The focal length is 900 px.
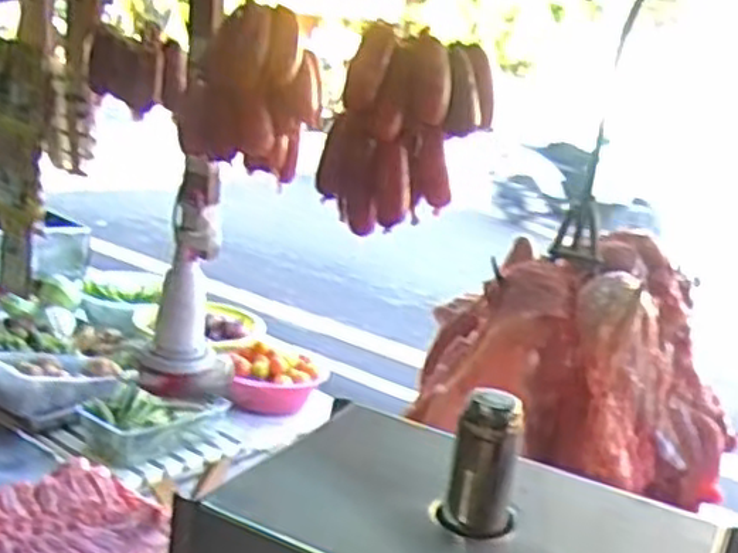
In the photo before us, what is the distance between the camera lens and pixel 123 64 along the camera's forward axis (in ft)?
3.052

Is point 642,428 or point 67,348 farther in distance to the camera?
point 67,348

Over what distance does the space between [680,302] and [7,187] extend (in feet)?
2.779

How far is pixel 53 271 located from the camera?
7.194 ft

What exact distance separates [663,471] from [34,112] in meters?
0.855

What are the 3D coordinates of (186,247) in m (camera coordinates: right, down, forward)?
(-0.190, -0.030, 0.934)

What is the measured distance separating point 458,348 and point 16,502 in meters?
0.935

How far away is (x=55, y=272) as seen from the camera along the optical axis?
7.148 ft

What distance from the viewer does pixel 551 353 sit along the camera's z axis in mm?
670

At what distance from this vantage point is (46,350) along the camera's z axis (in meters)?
1.799

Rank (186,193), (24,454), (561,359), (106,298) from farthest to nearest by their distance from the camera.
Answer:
1. (106,298)
2. (24,454)
3. (186,193)
4. (561,359)

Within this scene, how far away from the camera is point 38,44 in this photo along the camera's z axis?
1.129m

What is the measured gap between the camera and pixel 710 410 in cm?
67.0

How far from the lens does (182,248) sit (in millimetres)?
925

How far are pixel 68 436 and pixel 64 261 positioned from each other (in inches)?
27.70

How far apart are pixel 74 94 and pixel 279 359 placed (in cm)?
85.8

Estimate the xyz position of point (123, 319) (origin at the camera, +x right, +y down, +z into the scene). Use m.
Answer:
(-0.569, 0.100, 2.088)

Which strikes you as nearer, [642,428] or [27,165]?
[642,428]

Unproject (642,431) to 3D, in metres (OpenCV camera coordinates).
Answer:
(0.185, 0.105, 0.608)

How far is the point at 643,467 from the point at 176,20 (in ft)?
2.042

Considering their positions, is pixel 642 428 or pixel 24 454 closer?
pixel 642 428

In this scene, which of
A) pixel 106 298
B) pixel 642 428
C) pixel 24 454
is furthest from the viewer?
pixel 106 298

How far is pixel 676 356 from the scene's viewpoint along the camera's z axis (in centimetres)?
66.4
